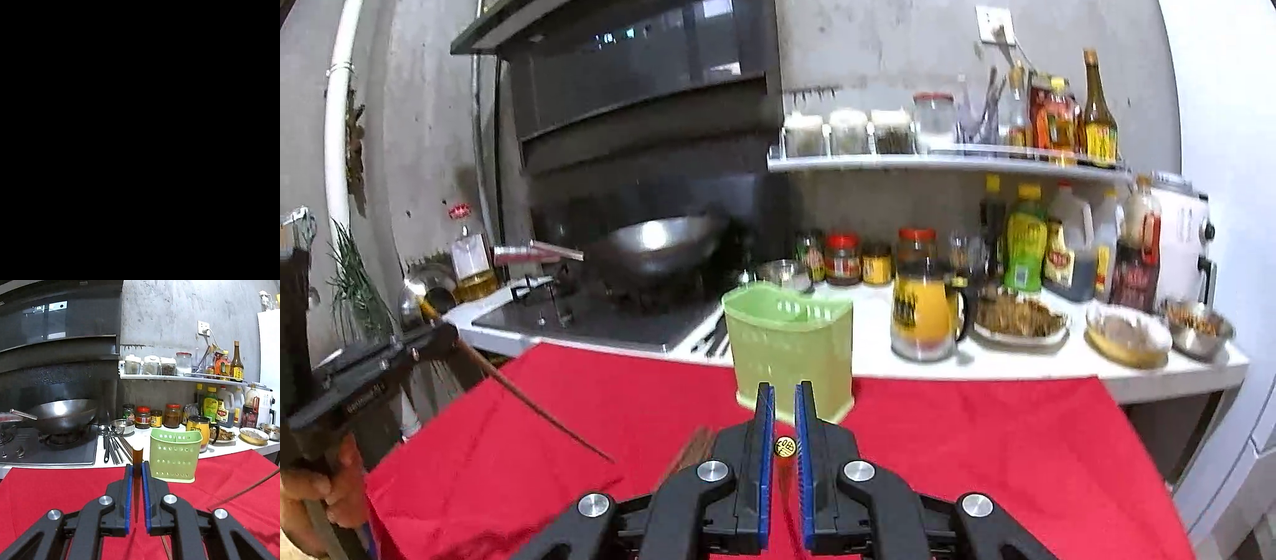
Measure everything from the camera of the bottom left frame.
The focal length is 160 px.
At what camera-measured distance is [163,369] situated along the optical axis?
80.6 centimetres

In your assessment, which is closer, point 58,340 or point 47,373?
point 58,340

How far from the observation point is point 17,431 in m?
0.75

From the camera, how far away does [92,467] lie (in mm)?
503

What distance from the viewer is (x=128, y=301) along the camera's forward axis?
0.74 metres

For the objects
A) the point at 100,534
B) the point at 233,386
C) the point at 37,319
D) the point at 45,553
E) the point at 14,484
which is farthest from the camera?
the point at 233,386

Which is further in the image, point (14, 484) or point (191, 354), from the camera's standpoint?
point (191, 354)

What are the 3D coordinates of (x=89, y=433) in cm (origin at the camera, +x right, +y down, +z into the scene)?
(-24.3, 6.6, 76.3)

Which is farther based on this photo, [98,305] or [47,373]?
[47,373]

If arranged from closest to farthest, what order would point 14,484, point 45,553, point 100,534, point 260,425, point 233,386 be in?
point 45,553 → point 100,534 → point 14,484 → point 260,425 → point 233,386

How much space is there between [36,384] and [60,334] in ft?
0.99

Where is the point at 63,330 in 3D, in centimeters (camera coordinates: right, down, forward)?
(-38.1, -46.2, 67.6)

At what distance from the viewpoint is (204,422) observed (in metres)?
0.59

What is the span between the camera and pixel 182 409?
0.97m

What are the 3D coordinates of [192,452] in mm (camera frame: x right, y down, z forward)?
(138, 83, 407)

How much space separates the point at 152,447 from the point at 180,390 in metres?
0.61

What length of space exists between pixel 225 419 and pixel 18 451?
1105 millimetres

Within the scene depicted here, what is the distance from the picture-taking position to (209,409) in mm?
944

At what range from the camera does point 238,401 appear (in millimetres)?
930

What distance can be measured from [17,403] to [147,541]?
95.5 cm

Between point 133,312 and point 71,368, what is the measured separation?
462 millimetres

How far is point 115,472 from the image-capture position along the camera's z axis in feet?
1.57

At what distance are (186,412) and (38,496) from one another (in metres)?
0.84
